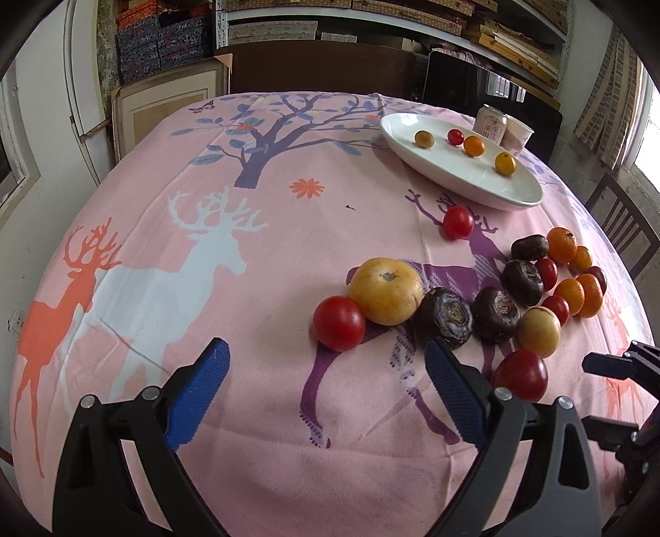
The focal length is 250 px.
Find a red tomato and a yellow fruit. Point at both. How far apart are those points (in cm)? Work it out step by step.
Red tomato: at (340, 323), depth ≈ 12.8 cm
Yellow fruit: at (386, 288), depth ≈ 13.6 cm
Difference in the image plane ≈ 3.1 cm
Depth difference = 13.6 - 12.8 = 0.8 cm
Straight-line distance = sqrt(difference in the image plane^2 + depth difference^2) = sqrt(3.1^2 + 0.8^2) = 3.2 cm
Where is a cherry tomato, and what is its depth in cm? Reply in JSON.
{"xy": [459, 222], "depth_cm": 19.5}
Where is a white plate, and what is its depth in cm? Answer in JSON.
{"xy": [514, 189], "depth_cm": 28.6}
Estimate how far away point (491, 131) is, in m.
0.356
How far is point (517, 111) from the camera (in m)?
1.114
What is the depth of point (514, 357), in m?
0.118
